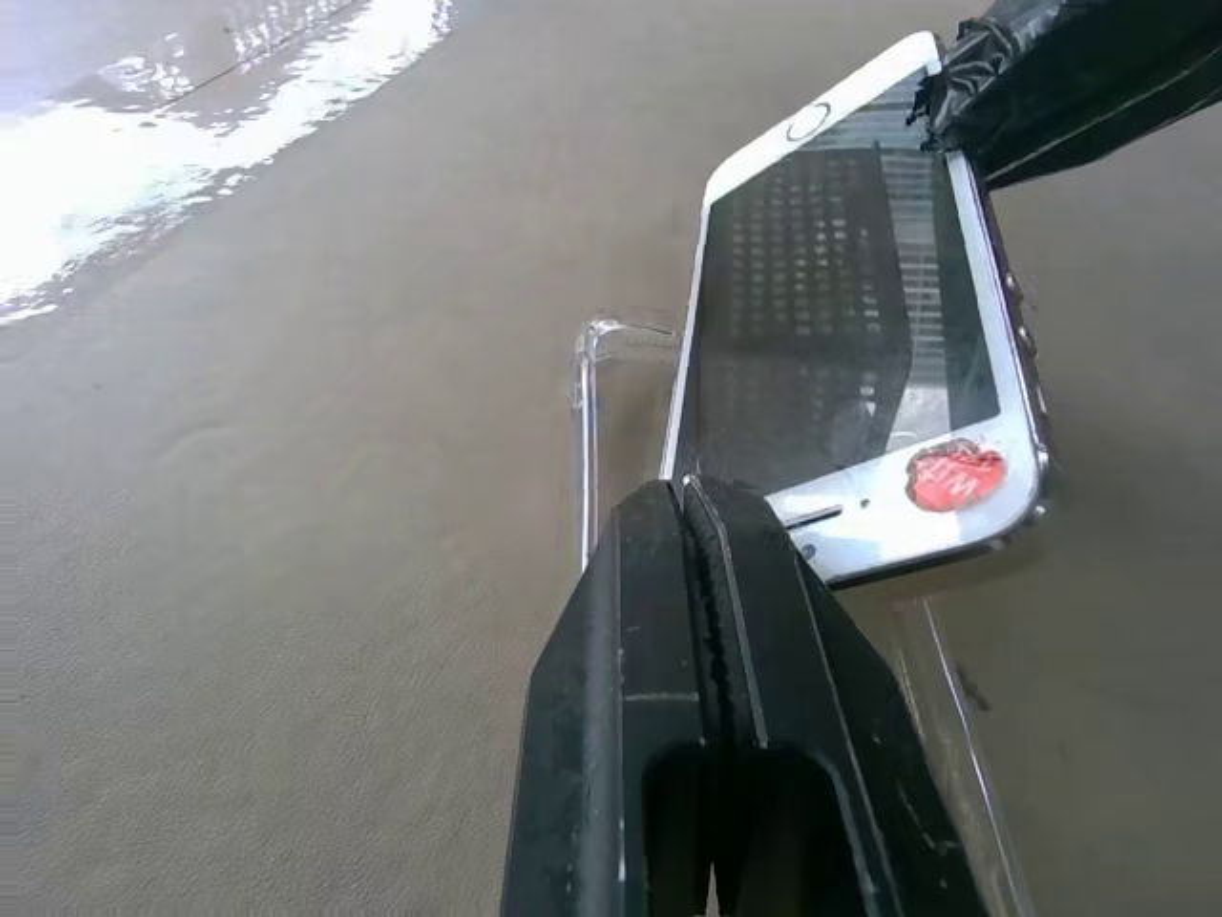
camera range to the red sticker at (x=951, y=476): 9cm.
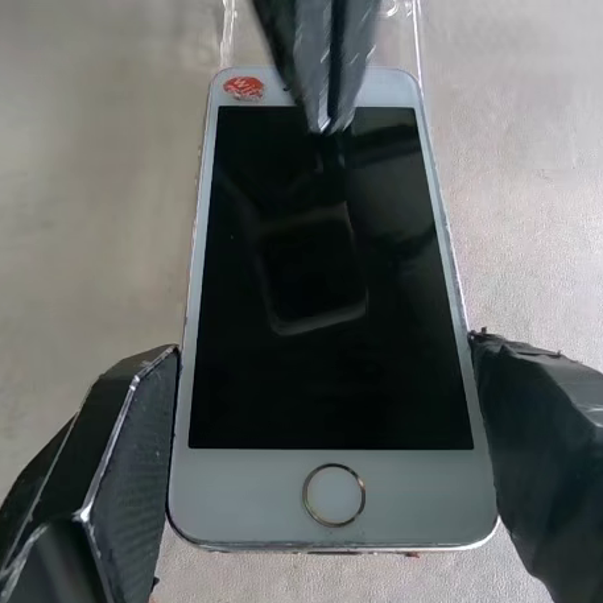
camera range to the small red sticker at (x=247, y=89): 13cm.
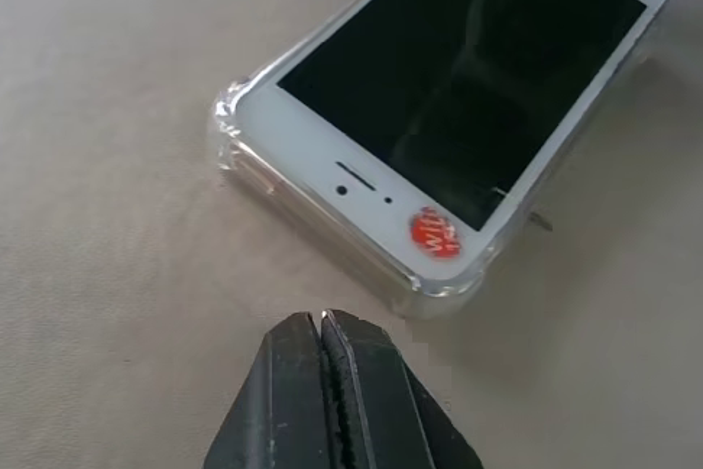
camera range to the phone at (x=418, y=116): 12cm.
